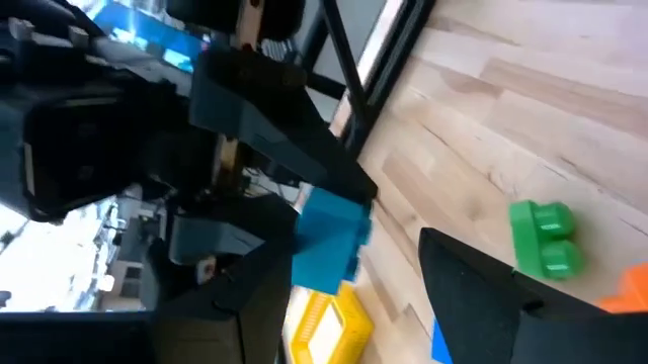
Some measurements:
The spot at column 433, row 205 sits 41 cm from the camera.
Along the camera's viewing axis, the spot at column 533, row 192 is 30 cm out.
The range from the camera to the spot at column 493, row 87 is 37 cm.
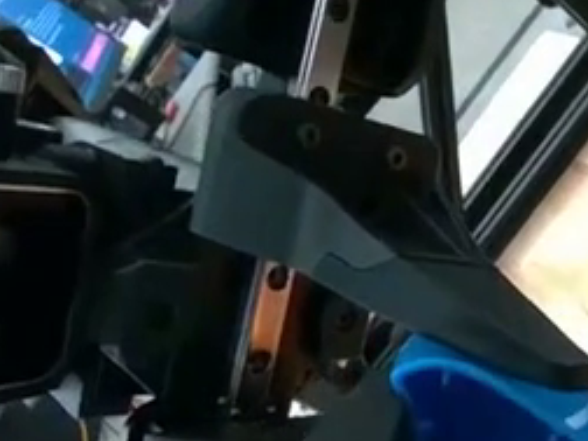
The spot at column 10, row 197 sits 16 cm from the camera.
Along the camera's viewing axis, the spot at column 355, row 162 is 16 cm out.
The range from the camera to the spot at column 528, row 362 is 11 cm.
